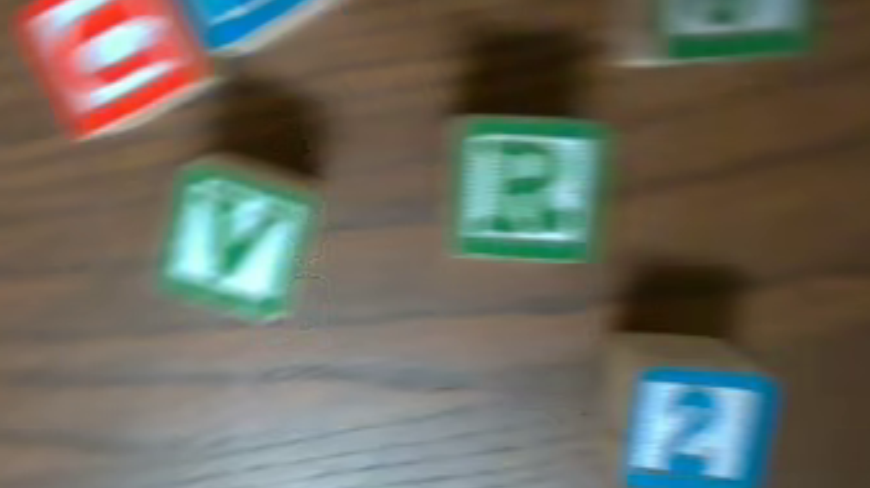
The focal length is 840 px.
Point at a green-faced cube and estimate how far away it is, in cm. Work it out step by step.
Pixel: (530, 161)
Endpoints: (456, 185), (603, 192)
Size in pixels = sqrt((603 - 456)**2 + (192 - 185)**2) = 147 px
True size ~ 3.1 cm
Distance = focal length * true size / size in pixels = 840 * 3.1 / 147 = 17.7 cm
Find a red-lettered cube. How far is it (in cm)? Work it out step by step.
Pixel: (117, 58)
Endpoints: (45, 85), (179, 12)
Size in pixels = sqrt((179 - 45)**2 + (85 - 12)**2) = 153 px
True size ~ 3.3 cm
Distance = focal length * true size / size in pixels = 840 * 3.3 / 153 = 18.1 cm
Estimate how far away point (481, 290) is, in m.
0.22
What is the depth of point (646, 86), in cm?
20.1
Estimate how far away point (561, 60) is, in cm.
20.1
